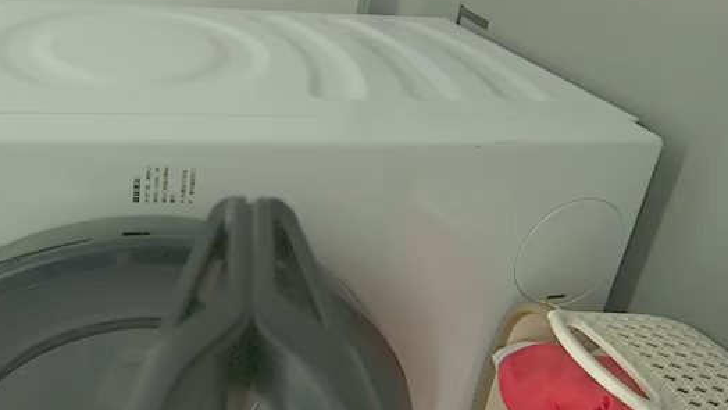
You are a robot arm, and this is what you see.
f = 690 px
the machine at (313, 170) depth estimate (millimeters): 484
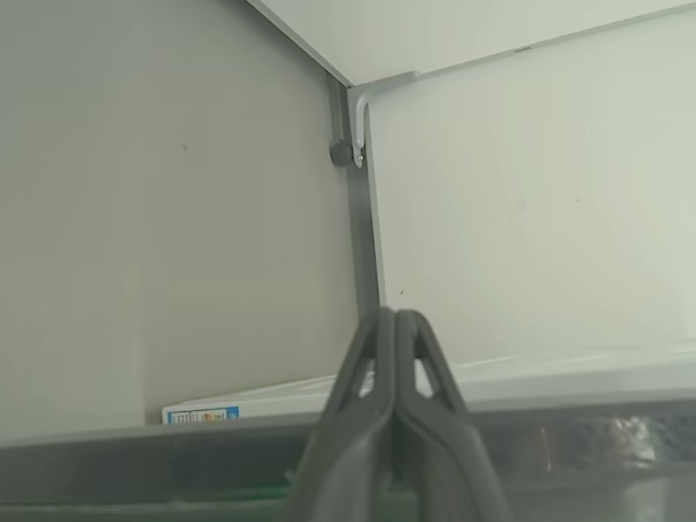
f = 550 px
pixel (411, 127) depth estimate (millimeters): 1021
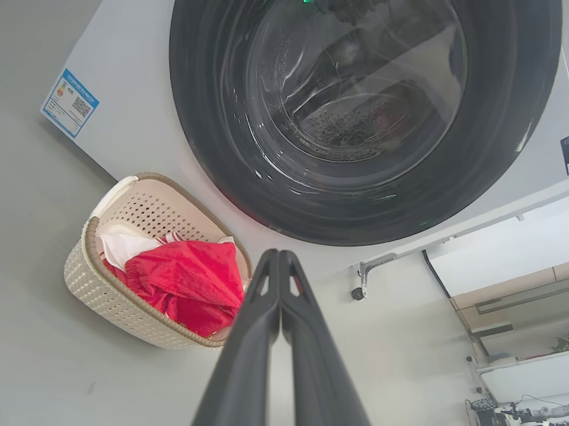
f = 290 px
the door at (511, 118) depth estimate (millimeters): 334
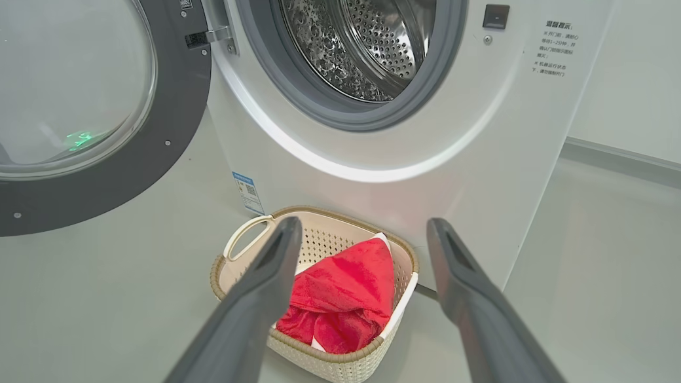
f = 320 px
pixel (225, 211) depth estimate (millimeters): 802
